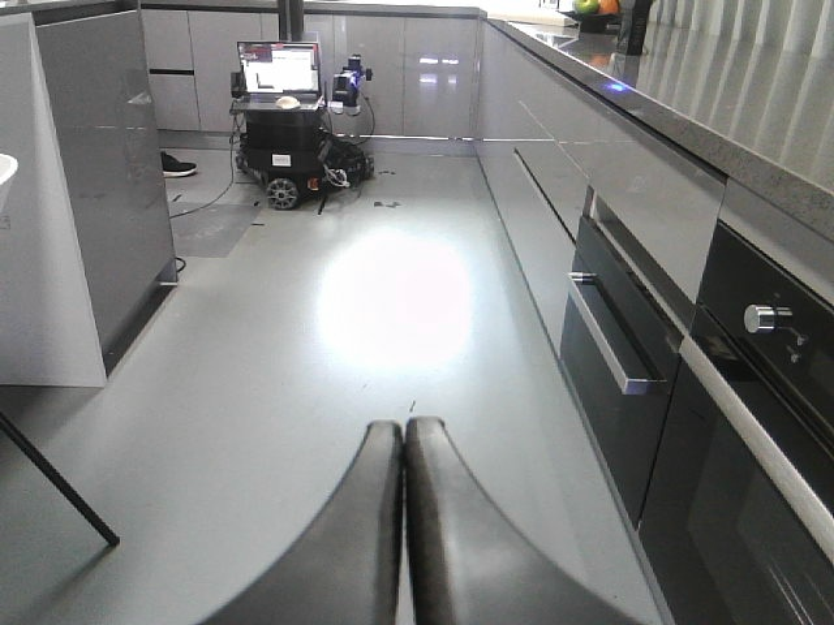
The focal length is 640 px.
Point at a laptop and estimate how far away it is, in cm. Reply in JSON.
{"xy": [279, 68], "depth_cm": 288.5}
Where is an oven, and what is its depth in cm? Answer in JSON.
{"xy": [736, 526], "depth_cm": 80.3}
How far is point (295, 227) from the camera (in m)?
2.79
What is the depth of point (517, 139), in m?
2.33
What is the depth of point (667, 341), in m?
1.00
